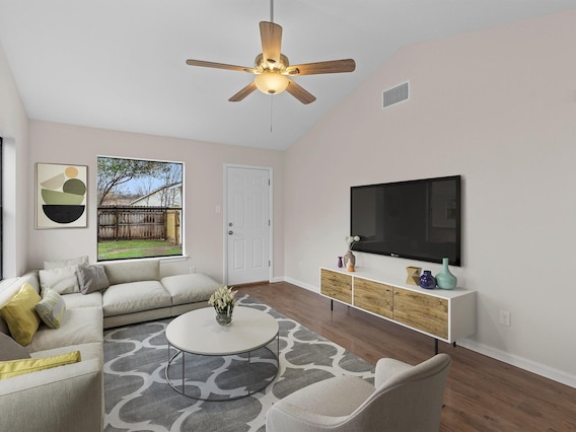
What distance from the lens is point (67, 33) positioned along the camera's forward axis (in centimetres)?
266

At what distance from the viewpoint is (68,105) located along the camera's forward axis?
11.8ft

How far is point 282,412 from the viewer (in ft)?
4.26

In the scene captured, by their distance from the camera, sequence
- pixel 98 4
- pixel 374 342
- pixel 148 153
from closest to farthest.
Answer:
pixel 98 4 → pixel 374 342 → pixel 148 153

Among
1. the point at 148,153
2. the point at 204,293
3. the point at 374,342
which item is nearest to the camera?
the point at 374,342

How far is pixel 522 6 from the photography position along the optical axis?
7.87ft

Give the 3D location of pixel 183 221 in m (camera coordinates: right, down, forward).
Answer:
(-1.67, 0.09, 4.76)

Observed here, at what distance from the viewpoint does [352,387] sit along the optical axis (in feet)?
5.25

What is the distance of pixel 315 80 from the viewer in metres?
3.80

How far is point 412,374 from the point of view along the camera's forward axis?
43.0 inches

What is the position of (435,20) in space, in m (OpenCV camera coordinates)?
(1.36, -1.80, 2.80)

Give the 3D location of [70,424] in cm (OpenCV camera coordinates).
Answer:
(-86, 82, 118)

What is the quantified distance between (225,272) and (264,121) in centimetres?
253

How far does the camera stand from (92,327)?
2437 mm

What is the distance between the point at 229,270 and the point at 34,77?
3.51m

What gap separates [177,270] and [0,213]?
2211 mm

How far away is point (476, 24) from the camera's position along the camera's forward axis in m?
2.75

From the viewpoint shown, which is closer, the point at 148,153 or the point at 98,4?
the point at 98,4

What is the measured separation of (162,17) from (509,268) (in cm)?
372

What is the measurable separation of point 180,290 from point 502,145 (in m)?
3.70

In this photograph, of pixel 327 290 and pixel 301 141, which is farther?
pixel 301 141

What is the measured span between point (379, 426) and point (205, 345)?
4.61 feet

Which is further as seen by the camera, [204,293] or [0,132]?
[204,293]
